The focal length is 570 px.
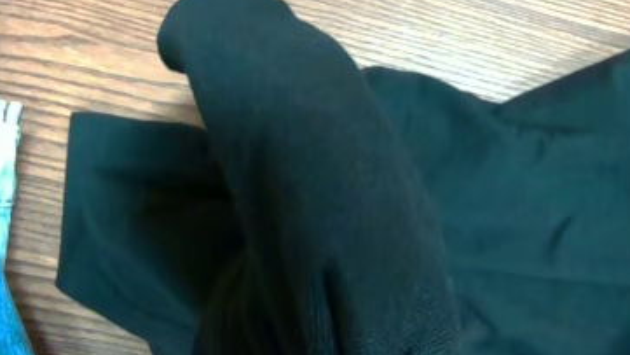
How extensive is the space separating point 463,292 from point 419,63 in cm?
14.0

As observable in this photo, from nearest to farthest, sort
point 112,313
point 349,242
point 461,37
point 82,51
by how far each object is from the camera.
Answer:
point 349,242
point 112,313
point 82,51
point 461,37

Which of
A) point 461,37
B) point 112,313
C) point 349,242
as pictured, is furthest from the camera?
point 461,37

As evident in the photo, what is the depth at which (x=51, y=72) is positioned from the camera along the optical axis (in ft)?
1.057

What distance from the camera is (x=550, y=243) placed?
1.071ft

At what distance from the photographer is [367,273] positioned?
0.102m

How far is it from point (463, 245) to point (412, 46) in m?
0.126

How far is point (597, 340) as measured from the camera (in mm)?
322

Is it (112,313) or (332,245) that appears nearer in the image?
(332,245)

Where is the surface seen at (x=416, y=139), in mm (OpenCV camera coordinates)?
(58, -22, 320)

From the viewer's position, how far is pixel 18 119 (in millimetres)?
304

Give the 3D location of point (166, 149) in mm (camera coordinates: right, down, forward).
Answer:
(-80, -15, 314)

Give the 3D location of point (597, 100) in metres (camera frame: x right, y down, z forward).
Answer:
(0.174, -0.047, 0.339)

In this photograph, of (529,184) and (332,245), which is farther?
(529,184)

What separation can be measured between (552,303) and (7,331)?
287 mm

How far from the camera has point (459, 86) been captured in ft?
1.143

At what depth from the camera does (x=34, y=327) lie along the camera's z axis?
29.8 cm

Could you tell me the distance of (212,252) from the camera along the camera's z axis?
11.53 inches

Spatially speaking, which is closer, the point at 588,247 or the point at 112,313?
the point at 112,313

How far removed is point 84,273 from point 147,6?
0.505 feet

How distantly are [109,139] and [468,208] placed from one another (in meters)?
0.203

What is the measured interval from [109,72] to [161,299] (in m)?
0.131

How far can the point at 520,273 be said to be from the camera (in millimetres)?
323
